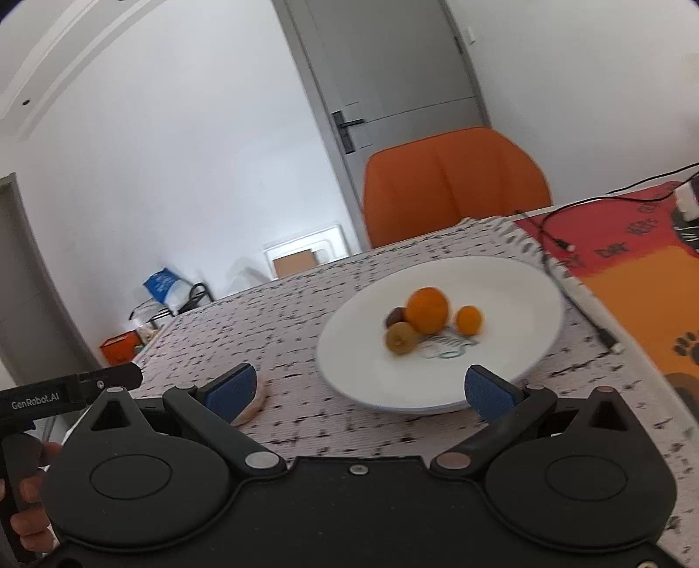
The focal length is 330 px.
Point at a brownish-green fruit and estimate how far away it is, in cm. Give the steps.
Location: (401, 338)
Edges: (389, 349), (413, 328)
Apparent size = sqrt((413 - 389)^2 + (349 - 328)^2) = 32 px
Actual size ≈ 2.7 cm
Distance from the camera = focal length * actual size / apparent size = 330 * 2.7 / 32 = 27.8 cm
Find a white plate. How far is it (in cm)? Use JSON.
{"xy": [520, 304], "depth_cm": 25.9}
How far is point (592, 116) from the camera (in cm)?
67.8
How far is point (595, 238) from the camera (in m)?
0.351
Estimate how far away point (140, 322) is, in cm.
181.0
